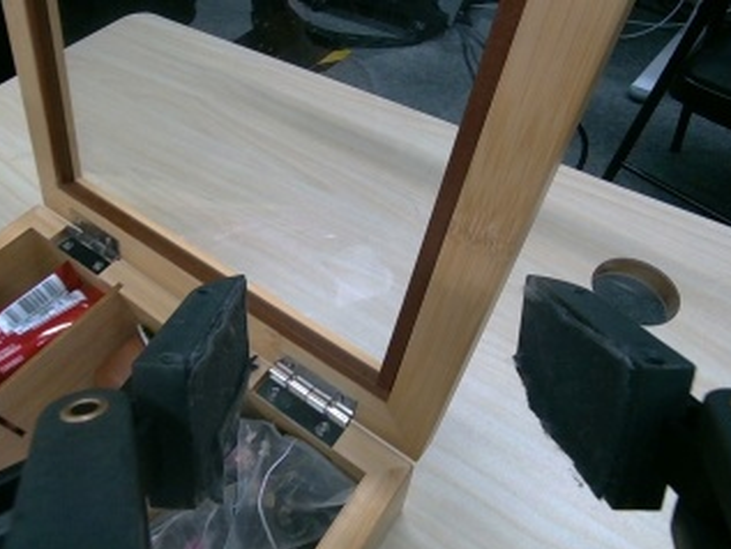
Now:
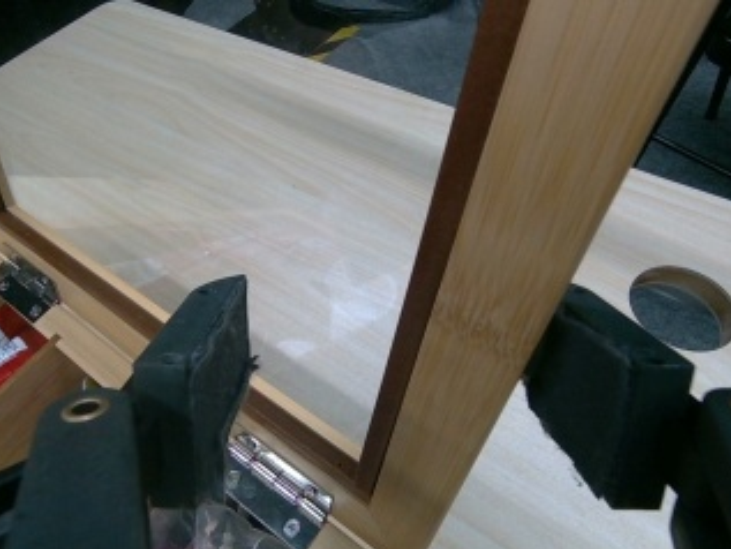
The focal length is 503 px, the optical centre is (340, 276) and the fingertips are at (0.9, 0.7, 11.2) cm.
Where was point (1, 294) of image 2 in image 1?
[66, 251]
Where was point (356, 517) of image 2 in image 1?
[375, 415]
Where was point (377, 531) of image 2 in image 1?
[391, 424]
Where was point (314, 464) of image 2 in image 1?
[345, 375]
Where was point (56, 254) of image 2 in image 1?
[121, 217]
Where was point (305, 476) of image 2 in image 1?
[334, 388]
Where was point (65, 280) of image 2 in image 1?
[129, 238]
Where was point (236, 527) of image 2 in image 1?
[272, 436]
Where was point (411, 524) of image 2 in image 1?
[420, 412]
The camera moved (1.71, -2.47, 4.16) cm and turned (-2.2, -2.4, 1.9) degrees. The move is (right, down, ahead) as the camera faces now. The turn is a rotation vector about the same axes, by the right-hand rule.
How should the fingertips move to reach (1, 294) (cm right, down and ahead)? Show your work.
Same point in image 1: (66, 251)
Lens distortion: small
Without the rotation = (66, 251) rotated by (2.2, 2.4, -1.9) degrees = (91, 241)
Parallax in x = 91 - 1 = 90 px
Pixels from centre = 91 - 340 = -249 px
Depth = (focal length * move right - pixels from centre * move ahead) / parallax = (503 * 1.71 - (-249) * 4.16) / 90 = (860.13 - (-1035.84)) / 90 = 1895.97 / 90 = 21.1 cm
Right of the camera: about -14.4 cm
Down from the camera: about 0.8 cm
From the fingertips = (right, down, depth) - fingertips = (-14.4, 0.8, 21.1) - (0.9, 0.7, 11.2) = (-15.3, 0.1, 9.9) cm
If I closed now, would that point be between the fingertips? no
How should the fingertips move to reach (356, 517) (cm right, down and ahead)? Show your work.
Same point in image 1: (375, 415)
Lens distortion: small
Without the rotation = (375, 415) rotated by (2.2, 2.4, -1.9) degrees = (400, 393)
Parallax in y = 393 - 517 = -124 px
Pixels from centre = 393 - 276 = 117 px
Depth = (focal length * move down - pixels from centre * move ahead) / parallax = (503 * (-2.47) - 117 * 4.16) / (-124) = (-1242.41 - 486.72) / (-124) = -1729.13 / (-124) = 13.9 cm
Right of the camera = (x - centre x) * depth / focal length = (356 - 340) * 13.9 / 503 = 0.4 cm
Down from the camera = (y - centre y) * depth / focal length = (517 - 276) * 13.9 / 503 = 6.7 cm
From the fingertips = (right, down, depth) - fingertips = (0.4, 6.7, 13.9) - (0.9, 0.7, 11.2) = (-0.5, 6.0, 2.7) cm
If I closed now, would that point be between the fingertips? no
